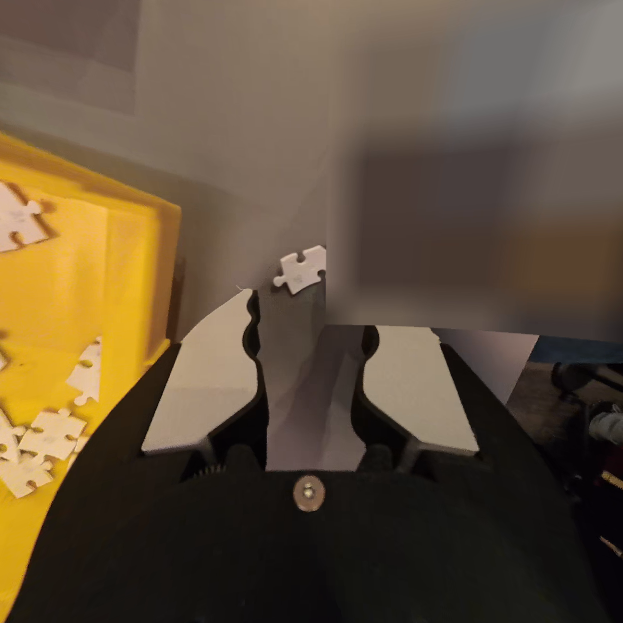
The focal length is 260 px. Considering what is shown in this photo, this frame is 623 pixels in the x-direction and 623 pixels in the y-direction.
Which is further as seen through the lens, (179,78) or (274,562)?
(179,78)

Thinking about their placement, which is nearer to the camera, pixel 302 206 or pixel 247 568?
pixel 247 568

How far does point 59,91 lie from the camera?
111mm

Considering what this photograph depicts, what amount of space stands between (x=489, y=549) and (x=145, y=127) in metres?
0.179

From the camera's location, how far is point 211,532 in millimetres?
44

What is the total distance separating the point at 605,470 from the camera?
111.7cm

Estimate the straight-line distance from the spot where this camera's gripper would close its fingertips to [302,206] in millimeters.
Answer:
48

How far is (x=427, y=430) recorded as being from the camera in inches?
2.50

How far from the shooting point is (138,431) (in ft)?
0.207

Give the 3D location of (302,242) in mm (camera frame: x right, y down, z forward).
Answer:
(-5, -39, 150)

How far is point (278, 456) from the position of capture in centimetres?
19.8

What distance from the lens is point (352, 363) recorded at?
0.600 ft

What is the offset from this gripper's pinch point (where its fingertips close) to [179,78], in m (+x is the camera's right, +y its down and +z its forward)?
(-0.059, -0.093, -0.026)

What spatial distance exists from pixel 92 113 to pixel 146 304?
0.093 meters

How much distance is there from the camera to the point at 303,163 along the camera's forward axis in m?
0.137

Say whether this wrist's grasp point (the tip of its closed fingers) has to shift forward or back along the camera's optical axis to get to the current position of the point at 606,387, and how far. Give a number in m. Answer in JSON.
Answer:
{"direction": "forward", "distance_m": 1.139}

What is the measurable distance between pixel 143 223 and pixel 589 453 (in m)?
1.923

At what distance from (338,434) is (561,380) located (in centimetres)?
147.0

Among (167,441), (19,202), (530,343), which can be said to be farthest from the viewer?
(530,343)

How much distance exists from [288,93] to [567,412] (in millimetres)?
1814

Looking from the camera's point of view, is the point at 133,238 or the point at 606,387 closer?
the point at 133,238

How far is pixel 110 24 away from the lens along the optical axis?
10.7 cm

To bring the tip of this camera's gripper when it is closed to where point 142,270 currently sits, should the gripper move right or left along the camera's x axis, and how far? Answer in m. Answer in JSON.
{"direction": "left", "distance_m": 0.060}

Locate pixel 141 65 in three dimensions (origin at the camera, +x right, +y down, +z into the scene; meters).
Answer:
(-0.073, -0.106, 0.113)

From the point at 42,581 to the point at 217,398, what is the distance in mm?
39

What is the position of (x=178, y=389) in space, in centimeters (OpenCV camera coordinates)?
(-3.8, 2.2, 7.4)

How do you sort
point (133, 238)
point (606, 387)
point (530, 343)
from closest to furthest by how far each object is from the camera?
point (133, 238), point (530, 343), point (606, 387)
